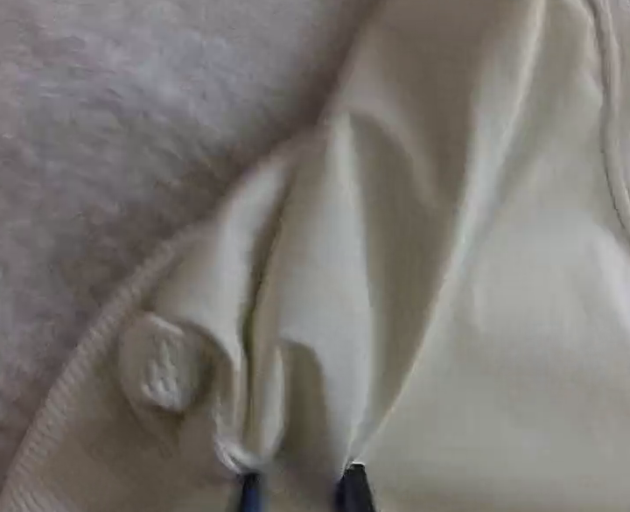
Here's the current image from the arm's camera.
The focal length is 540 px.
Q1. What's the z-distance of the spot at 333,471 from the camera?
A1. approx. 4.6 inches

Q2. I'd like to know the distance between the spot at 333,471 and the spot at 96,51.
A2. approx. 4.3 inches

Q3. depth of the spot at 423,113
A3. approx. 5.0 inches

Q4. What's the as-the-crow-flies distance from the spot at 559,211 to the spot at 423,113?
A4. approx. 2.3 inches

Q5. The spot at 425,62 from the spot at 237,284, distance?
A5. approx. 2.8 inches

Q6. Which is closer to where the photo was taken from, the spot at 559,211 or the spot at 425,62?
A6. the spot at 425,62

Q7. Tell me the distance from the viewpoint to the spot at 237,284.
A7. approx. 4.4 inches

Q8. Need depth of the spot at 313,251 from the camera.
A8. approx. 4.6 inches

